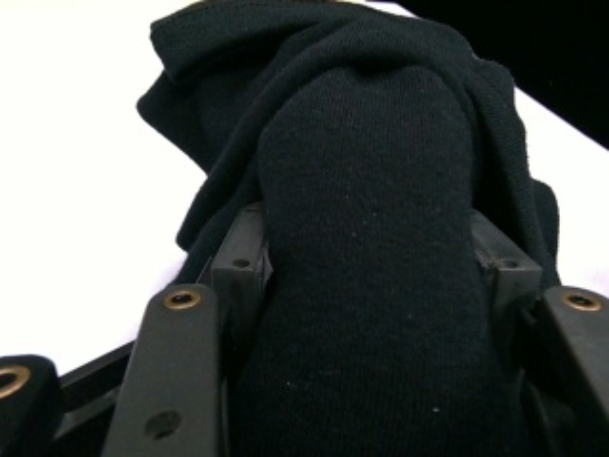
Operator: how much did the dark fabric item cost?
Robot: i can't tell what it cost from the photo.
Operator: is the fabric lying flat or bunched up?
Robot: it's bunched up, with folds around the far end.
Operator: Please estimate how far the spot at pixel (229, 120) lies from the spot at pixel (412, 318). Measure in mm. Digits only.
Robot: 80
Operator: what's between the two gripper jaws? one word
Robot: fabric
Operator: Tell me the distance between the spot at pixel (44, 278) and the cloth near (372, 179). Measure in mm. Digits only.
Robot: 170
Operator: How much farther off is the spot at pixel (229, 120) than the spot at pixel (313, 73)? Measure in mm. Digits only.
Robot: 29
